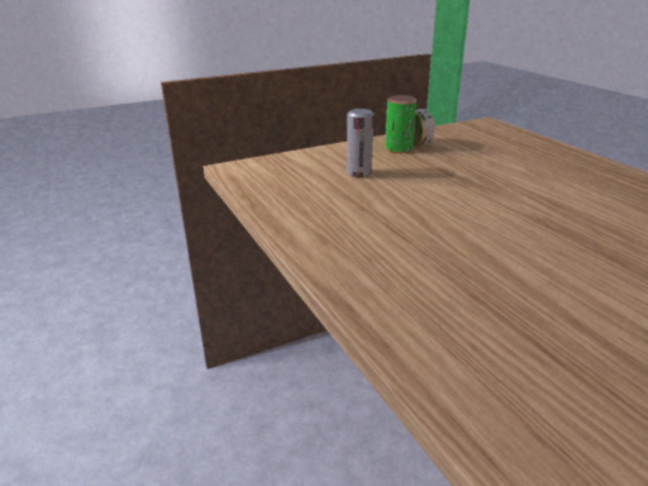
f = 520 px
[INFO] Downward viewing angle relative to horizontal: 29°
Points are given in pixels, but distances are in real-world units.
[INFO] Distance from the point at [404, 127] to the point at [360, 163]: 18.8 cm
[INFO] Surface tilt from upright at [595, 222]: 90°
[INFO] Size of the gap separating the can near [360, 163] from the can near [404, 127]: 12.7 cm
